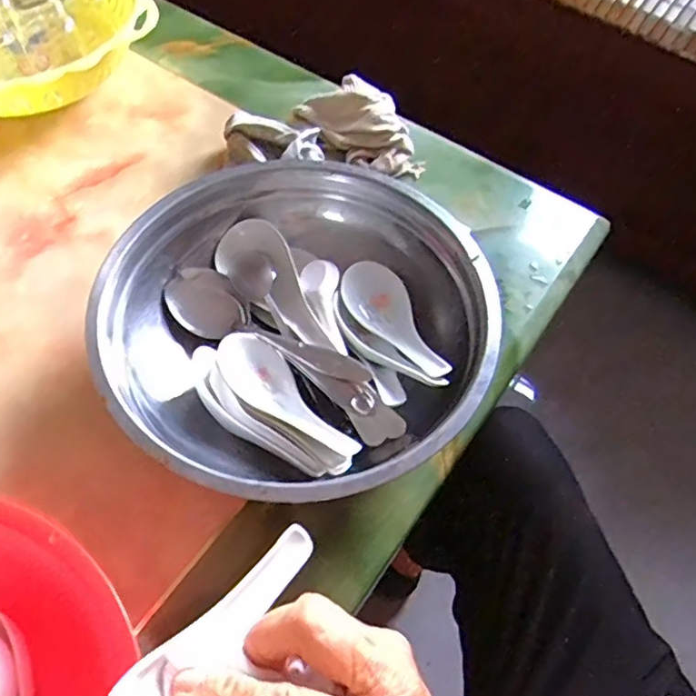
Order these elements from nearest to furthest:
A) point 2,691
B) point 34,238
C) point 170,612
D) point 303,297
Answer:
1. point 2,691
2. point 170,612
3. point 303,297
4. point 34,238

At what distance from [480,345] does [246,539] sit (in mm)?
197

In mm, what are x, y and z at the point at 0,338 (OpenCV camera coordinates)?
(-259, -7, 458)

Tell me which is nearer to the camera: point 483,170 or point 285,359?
point 285,359

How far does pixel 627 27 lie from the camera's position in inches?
31.74

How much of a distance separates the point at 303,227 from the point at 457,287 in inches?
5.11

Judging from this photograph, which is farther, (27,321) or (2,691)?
(27,321)

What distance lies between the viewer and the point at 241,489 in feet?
1.106

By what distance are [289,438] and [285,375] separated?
0.177 ft

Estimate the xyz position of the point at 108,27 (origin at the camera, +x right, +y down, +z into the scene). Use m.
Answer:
(-0.235, -0.314, 0.612)

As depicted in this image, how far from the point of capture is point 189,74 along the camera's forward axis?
642 millimetres

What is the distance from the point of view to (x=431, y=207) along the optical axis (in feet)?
1.484

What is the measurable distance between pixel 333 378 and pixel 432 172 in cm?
25.7

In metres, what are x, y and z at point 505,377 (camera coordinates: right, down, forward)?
(0.123, 0.023, 0.475)

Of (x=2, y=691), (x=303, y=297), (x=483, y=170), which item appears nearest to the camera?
(x=2, y=691)

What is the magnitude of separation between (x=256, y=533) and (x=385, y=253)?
0.735ft

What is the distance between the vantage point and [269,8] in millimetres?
1265

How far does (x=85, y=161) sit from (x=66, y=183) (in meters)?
0.030

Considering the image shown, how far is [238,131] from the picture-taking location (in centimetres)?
55.0

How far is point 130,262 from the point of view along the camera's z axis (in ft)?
1.367

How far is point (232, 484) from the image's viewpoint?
0.337 meters

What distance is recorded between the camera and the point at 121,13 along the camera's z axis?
60.8cm
